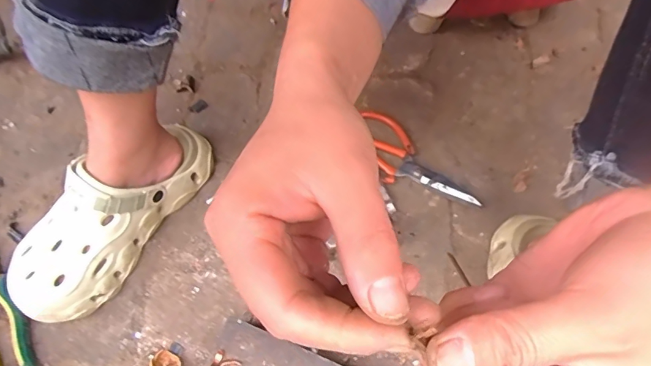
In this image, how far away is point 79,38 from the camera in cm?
31.7

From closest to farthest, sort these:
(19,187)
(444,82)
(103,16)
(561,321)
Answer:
(561,321) < (103,16) < (19,187) < (444,82)

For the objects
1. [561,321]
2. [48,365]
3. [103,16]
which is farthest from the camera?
[48,365]

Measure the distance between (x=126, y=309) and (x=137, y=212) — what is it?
107 millimetres

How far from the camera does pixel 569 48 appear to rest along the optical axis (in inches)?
26.46

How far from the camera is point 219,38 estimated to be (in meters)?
0.660

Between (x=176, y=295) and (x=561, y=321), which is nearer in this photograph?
(x=561, y=321)

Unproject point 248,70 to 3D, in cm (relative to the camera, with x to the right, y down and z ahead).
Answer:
(-11.1, -15.8, 62.6)

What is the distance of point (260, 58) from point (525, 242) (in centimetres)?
42.2

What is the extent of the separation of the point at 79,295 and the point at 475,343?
411 millimetres

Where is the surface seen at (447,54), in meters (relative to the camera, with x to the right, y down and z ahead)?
(0.179, -0.190, 0.666)

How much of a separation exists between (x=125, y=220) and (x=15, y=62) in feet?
1.058

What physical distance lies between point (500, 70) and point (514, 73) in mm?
20

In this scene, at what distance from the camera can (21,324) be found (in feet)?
1.421

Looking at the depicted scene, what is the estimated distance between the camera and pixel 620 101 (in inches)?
11.44

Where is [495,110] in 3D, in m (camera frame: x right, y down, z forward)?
(0.230, -0.098, 0.613)

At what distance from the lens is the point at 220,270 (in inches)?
19.51

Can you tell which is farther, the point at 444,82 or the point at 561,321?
the point at 444,82

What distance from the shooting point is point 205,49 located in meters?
0.645

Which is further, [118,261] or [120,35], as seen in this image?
[118,261]

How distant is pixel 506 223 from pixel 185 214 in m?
0.378

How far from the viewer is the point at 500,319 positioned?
5.74 inches

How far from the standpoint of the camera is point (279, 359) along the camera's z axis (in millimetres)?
398
